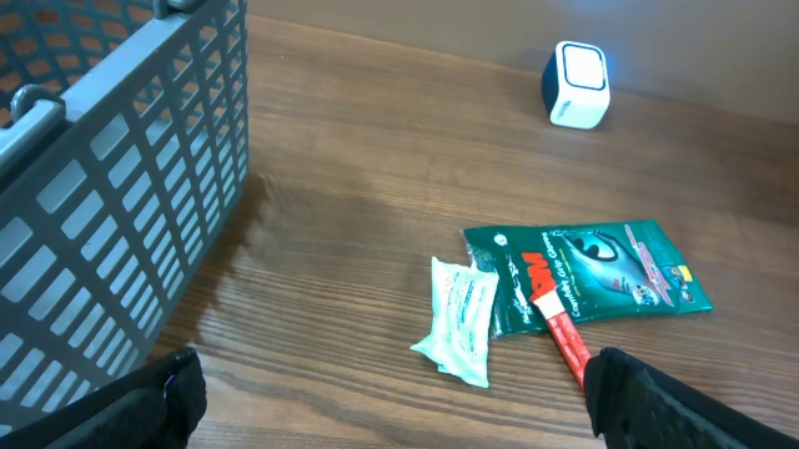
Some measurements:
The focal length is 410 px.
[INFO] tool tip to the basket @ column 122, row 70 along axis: 5 inches
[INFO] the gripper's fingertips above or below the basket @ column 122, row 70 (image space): below
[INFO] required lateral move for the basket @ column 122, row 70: left
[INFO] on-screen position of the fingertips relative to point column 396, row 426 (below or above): above
